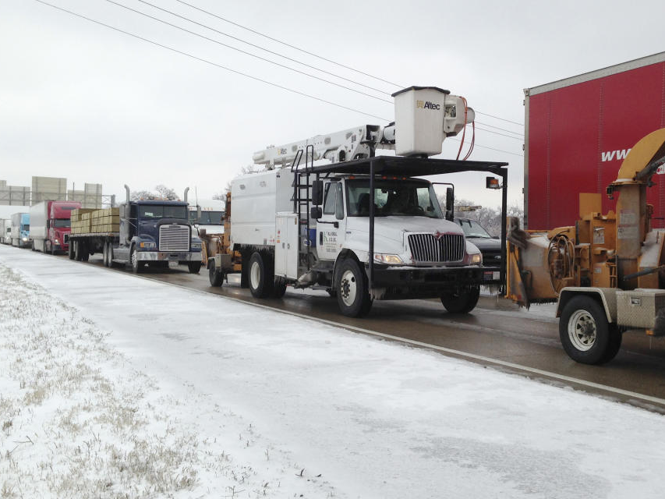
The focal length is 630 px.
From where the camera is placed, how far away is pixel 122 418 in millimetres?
5023

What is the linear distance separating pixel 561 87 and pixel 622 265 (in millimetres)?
4950

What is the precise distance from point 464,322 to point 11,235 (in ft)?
207

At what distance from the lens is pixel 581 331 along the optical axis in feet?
25.2

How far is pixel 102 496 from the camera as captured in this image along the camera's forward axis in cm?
362

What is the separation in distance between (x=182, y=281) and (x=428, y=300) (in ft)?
27.9

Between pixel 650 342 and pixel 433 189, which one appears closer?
pixel 650 342

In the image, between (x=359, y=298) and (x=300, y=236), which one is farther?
(x=300, y=236)

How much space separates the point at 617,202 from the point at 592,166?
3281 millimetres

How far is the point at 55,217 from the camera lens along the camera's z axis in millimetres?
40605

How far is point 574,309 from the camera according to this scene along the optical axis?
765 centimetres

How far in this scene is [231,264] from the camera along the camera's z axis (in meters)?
17.7

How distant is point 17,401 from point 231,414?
191 centimetres

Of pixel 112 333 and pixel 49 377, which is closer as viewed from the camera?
pixel 49 377

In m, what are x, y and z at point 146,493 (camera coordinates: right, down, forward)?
(-1.07, 1.40, 3.66)

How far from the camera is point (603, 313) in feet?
23.8

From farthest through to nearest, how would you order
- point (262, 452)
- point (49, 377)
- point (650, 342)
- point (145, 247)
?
point (145, 247) > point (650, 342) > point (49, 377) > point (262, 452)

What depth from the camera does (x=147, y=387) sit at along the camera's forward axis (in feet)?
20.0

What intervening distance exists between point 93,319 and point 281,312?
3.34m

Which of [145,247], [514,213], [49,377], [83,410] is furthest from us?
[514,213]

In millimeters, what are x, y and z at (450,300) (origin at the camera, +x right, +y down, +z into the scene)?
(2335, 1012, 12499)

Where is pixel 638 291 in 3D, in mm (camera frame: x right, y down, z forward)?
(3347, 465, 6867)

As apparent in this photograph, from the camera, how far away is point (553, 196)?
37.7 feet
